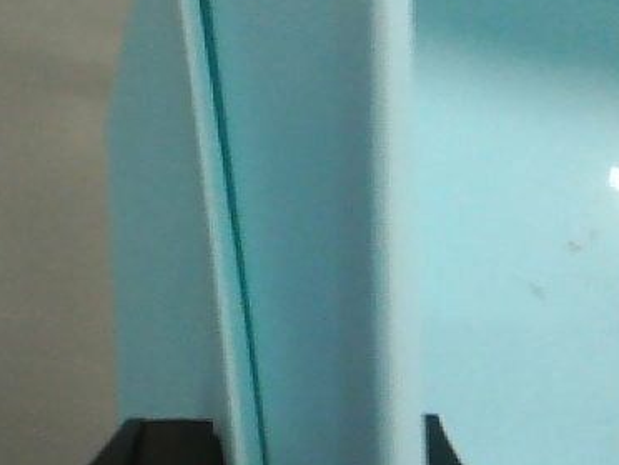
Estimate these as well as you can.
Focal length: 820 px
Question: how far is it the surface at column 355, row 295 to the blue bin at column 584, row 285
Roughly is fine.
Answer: Roughly 14 cm in a straight line.

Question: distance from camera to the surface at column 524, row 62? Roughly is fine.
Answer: 22 cm from the camera.

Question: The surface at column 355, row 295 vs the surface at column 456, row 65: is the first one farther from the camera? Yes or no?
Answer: No

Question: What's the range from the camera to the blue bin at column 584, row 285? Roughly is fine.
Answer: It's 21 cm away.

